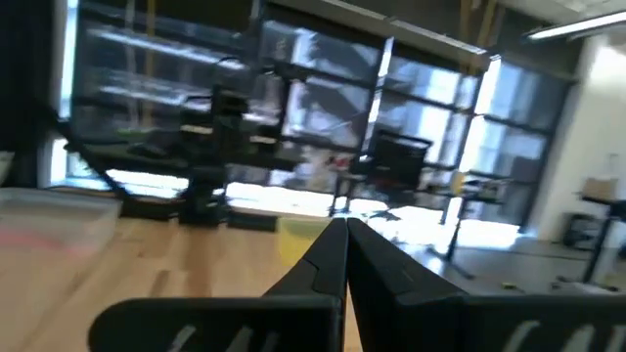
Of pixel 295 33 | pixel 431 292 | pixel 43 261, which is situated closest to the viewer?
pixel 431 292

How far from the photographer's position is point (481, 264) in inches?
132.63

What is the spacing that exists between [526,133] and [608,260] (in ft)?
6.17

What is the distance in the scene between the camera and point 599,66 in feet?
14.31

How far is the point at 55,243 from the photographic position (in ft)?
1.61

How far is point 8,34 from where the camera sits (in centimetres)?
56.7

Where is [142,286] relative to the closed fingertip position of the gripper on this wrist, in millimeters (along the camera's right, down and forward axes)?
(-272, 143, 355)

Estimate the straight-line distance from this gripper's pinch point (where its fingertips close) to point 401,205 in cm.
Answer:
395.3

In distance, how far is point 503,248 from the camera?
4.12m

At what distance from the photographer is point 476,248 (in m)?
3.88

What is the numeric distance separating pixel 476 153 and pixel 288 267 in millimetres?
4455

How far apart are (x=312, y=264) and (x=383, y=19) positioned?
13.472 ft

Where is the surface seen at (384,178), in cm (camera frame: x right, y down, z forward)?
(50.9, 1.7, 248.1)

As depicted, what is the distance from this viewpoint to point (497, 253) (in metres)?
3.84

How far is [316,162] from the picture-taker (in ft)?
12.38

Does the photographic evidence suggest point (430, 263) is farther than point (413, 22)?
No

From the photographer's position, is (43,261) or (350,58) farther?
(350,58)

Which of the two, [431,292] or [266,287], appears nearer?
[431,292]

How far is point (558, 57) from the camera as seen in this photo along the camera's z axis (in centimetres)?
427.6

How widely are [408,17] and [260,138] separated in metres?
3.67

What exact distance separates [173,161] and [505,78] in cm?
452.9

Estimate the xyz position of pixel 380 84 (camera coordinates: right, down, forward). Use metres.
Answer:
(0.749, -1.120, 3.875)

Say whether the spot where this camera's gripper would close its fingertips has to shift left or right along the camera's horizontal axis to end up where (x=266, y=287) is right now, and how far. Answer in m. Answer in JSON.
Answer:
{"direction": "left", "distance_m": 0.100}

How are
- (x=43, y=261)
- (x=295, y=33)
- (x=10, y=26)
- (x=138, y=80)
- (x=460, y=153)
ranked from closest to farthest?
(x=43, y=261), (x=10, y=26), (x=138, y=80), (x=295, y=33), (x=460, y=153)

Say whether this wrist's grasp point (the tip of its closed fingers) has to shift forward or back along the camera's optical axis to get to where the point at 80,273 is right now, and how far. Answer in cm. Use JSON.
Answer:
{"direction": "forward", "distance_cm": 35.4}

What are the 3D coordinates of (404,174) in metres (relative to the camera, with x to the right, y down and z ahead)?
(0.672, -0.014, 2.518)

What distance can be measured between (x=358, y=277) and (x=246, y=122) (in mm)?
567
